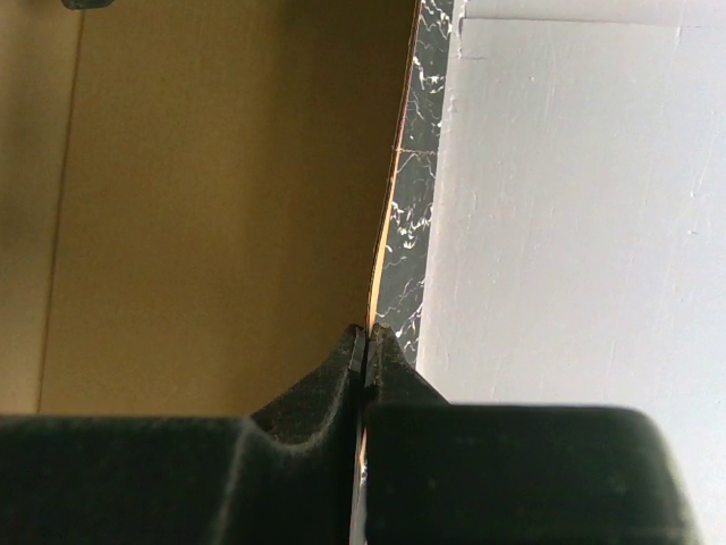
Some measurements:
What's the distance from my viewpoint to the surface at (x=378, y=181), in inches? Around 6.4in.
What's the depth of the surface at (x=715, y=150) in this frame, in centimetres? About 48.6cm.
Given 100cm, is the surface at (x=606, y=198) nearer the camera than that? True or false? true
